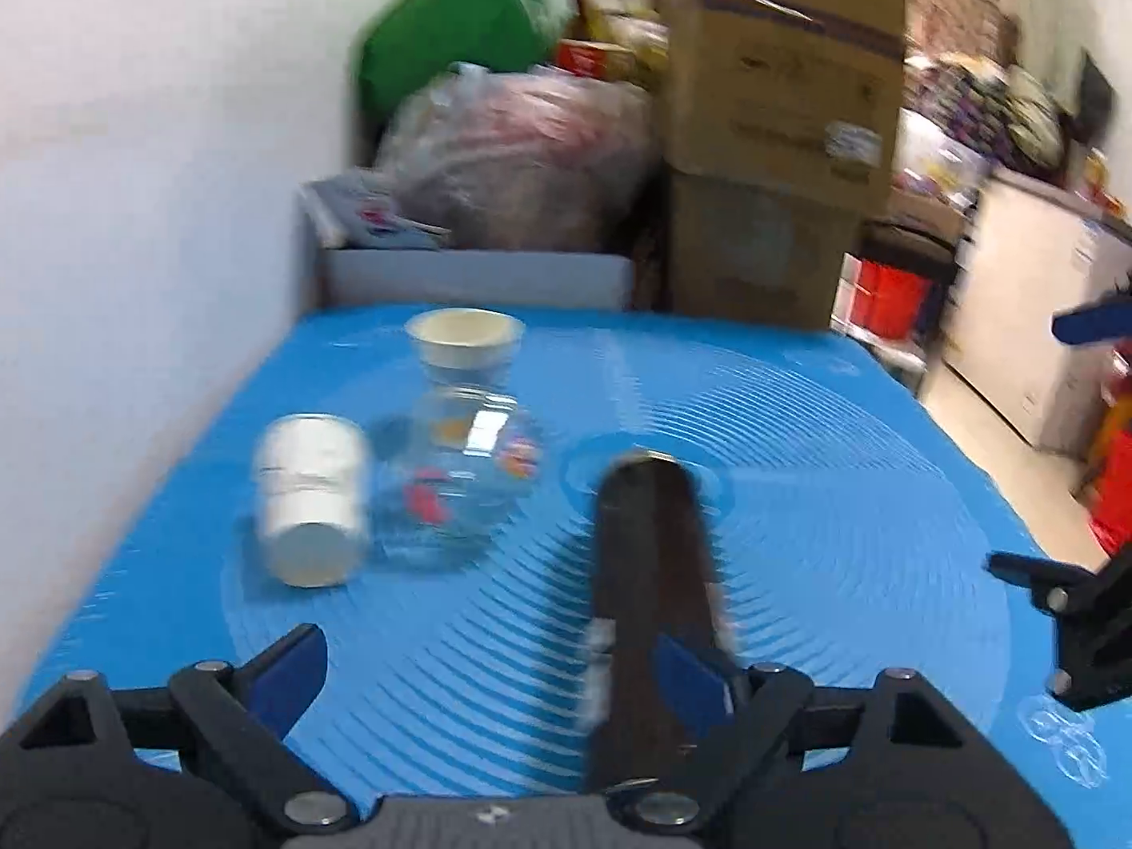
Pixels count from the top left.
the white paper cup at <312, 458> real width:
6 cm
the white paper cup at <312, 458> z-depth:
32 cm
